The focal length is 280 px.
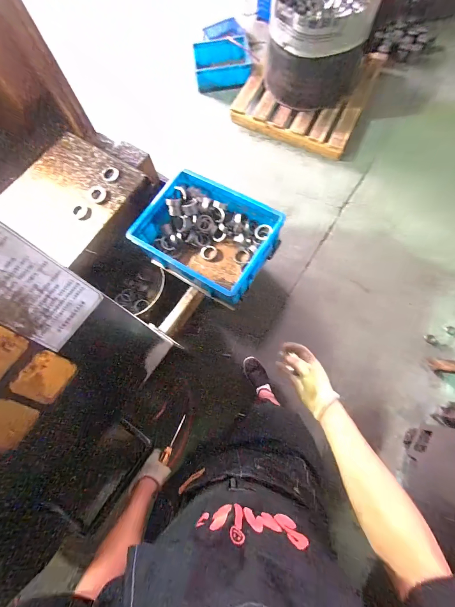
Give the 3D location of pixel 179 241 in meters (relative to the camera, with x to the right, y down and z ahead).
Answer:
(-0.137, -0.179, 0.793)

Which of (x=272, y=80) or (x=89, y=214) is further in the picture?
(x=272, y=80)

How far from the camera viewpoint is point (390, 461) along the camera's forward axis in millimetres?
1262

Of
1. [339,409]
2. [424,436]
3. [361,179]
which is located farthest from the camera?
[361,179]

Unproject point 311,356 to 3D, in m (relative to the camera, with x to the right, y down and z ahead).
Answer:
(0.173, 0.109, 0.570)

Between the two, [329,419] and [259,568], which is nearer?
[259,568]

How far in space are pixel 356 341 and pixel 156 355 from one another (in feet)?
4.280

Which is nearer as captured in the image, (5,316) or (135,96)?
(5,316)

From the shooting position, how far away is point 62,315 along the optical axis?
342 mm

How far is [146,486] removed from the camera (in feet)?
1.910

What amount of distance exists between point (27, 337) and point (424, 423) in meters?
1.580

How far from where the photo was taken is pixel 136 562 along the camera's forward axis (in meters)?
0.280

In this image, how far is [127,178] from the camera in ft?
2.528

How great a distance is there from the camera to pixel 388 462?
1.266 m

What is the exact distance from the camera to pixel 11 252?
0.991 ft

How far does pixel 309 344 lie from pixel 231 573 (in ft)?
4.526

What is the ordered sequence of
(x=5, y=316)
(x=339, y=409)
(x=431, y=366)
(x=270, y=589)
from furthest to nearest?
1. (x=431, y=366)
2. (x=339, y=409)
3. (x=5, y=316)
4. (x=270, y=589)

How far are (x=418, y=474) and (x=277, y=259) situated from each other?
1.198 metres

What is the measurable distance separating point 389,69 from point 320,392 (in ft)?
7.374

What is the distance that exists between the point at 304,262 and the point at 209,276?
3.127 feet

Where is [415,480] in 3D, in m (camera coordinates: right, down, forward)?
(0.803, 0.758, 1.177)

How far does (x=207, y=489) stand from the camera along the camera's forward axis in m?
0.458

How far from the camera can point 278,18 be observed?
139.0 centimetres
